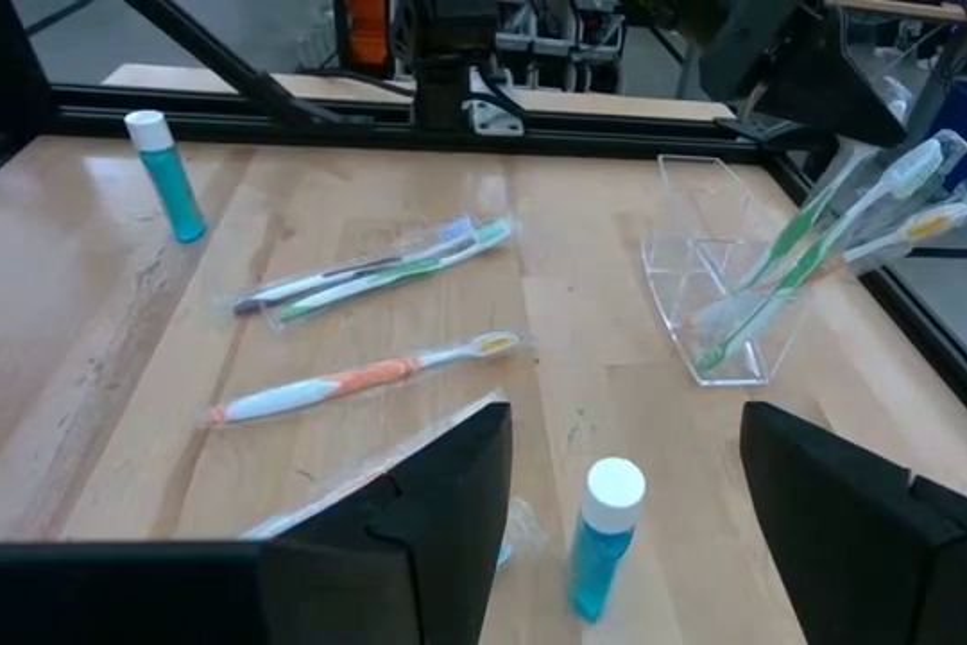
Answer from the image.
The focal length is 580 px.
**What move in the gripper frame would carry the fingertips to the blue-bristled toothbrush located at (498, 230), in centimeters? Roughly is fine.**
7 centimeters to the left, then 4 centimeters down, then 37 centimeters forward

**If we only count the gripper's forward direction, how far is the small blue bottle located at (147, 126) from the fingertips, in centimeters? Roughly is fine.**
31 centimeters

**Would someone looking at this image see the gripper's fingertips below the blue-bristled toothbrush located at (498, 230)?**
Yes

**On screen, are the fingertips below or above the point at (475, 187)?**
Below

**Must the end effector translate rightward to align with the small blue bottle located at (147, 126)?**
No

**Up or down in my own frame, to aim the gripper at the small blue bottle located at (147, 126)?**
Up

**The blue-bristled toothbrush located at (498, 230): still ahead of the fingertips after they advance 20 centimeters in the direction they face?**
Yes

